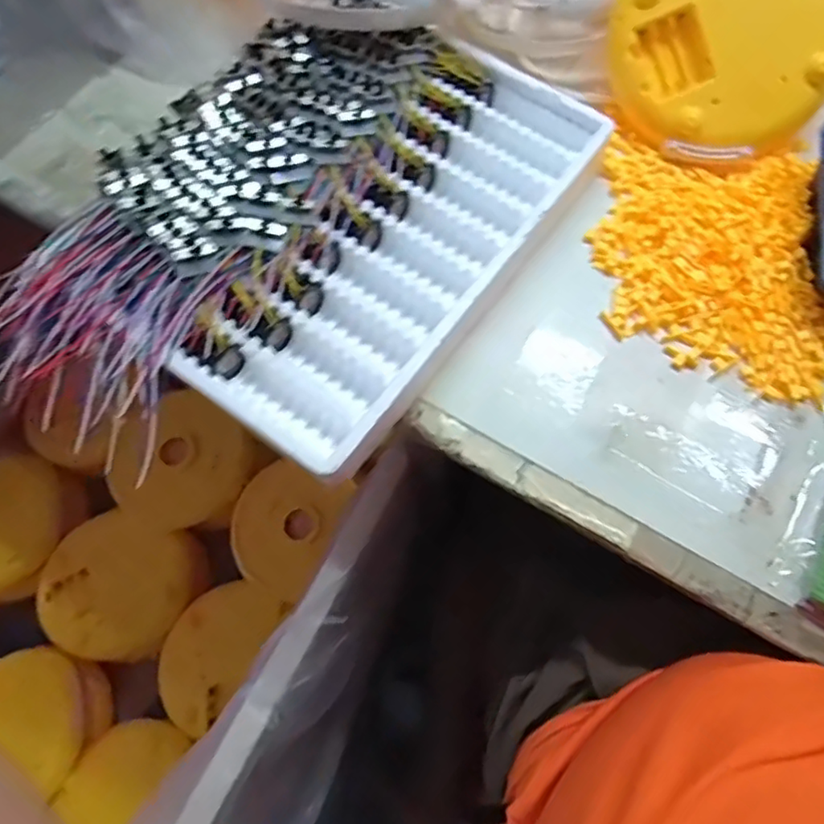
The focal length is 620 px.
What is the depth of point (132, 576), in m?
0.764
